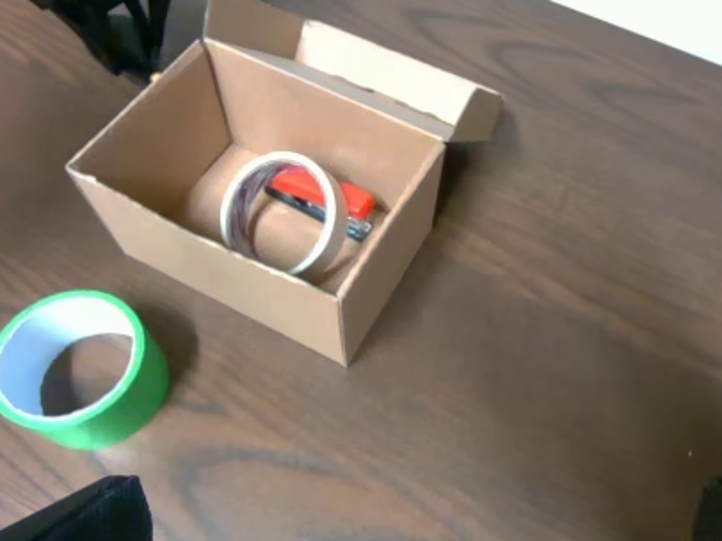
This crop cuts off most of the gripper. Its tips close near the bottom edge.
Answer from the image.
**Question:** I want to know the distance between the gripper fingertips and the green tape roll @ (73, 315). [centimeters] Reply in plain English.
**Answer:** The green tape roll @ (73, 315) is located 35.6 centimeters from the end effector's fingertips.

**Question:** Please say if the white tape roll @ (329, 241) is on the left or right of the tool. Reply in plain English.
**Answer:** Measured against the claw, the white tape roll @ (329, 241) lies left.

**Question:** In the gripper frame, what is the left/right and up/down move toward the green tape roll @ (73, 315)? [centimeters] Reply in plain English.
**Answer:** The sideways and vertical offset from the gripper's axis to the green tape roll @ (73, 315) is 22.4 centimeters to the left and 8.8 centimeters down.

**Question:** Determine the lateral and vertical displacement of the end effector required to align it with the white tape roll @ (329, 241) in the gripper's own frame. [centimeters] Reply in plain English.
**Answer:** To line the gripper up with the white tape roll @ (329, 241) in its own frame, it should move 6.2 centimeters to the left and 5.0 centimeters down.

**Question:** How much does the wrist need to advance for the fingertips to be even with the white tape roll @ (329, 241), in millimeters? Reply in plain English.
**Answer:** Projected onto the approach axis, the distance from the fingertips to the white tape roll @ (329, 241) comes to 302 millimeters.

